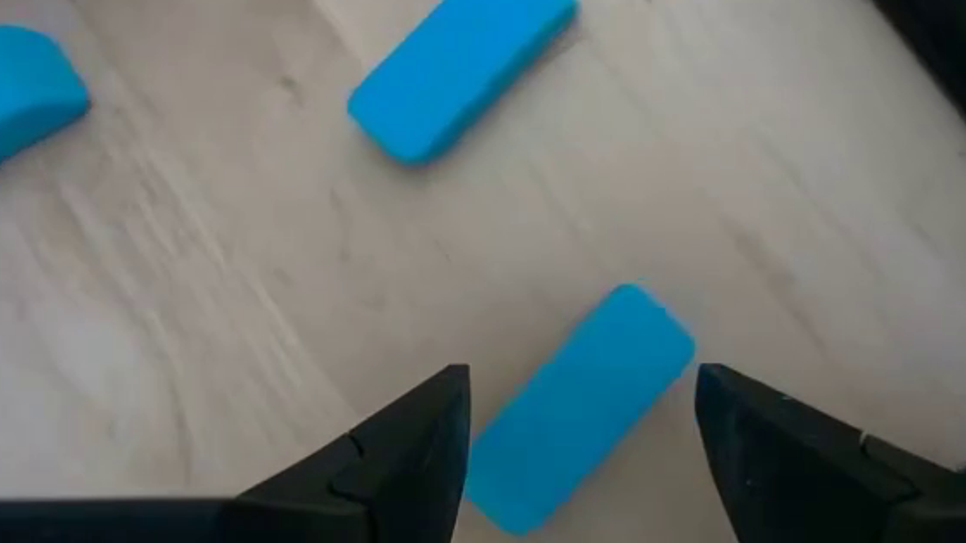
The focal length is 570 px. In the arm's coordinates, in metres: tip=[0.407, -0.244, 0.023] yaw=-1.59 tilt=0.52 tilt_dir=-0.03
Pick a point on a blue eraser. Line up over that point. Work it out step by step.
Blue eraser: pixel (555, 431)
Where the gripper would land: (580, 386)
Error right in the picture ≈ -0.005 m
Error up in the picture ≈ -0.010 m
Picture right, in the arm's axes = (cos(yaw), sin(yaw)) = (cos(-1.59), sin(-1.59)) = (-0.019, -1.000)
Picture up, in the arm's axes = (-sin(yaw), cos(yaw)) = (1.000, -0.019)
Move = error right * picture right + error up * picture up = -0.005 * (-0.019, -1.000) + (-0.010) * (1.000, -0.019) = (-0.010, 0.005) m
Goal = tip + move = (0.407, -0.244) + (-0.010, 0.005) = (0.397, -0.239) m
Distance to move = sqrt((-0.010)^2 + 0.005^2) = 0.011 m
Lined up before moving (within 0.02 m)? 0.011 < 0.02, so yes
